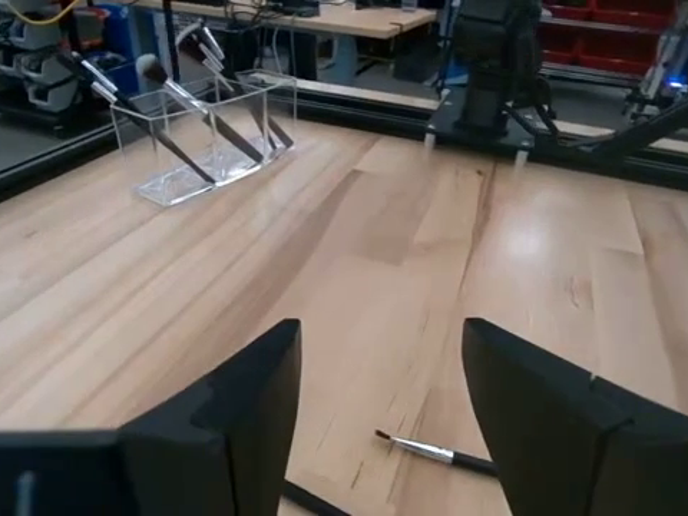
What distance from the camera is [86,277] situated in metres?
0.32

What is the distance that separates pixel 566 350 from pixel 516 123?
36.1 centimetres

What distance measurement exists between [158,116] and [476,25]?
0.33 meters

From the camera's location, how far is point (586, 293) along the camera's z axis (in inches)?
13.39

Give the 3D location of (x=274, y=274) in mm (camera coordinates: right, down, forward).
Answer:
(-50, 12, 338)

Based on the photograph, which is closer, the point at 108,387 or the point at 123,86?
the point at 108,387

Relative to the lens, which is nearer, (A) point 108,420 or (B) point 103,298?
(A) point 108,420

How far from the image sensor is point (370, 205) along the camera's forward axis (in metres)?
0.43

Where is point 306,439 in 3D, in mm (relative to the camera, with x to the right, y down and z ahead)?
(-19, 90, 229)

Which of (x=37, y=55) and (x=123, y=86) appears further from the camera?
(x=123, y=86)

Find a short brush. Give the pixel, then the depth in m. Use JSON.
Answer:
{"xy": [433, 452], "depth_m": 0.225}

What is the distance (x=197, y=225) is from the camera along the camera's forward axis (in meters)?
0.39

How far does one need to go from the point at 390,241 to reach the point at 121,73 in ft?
10.26

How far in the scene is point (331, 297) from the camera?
0.32 meters

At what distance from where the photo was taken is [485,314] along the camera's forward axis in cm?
31.4

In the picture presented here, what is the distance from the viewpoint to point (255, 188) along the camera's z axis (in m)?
0.45

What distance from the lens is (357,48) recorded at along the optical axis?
1982mm

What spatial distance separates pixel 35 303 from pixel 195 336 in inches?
4.44
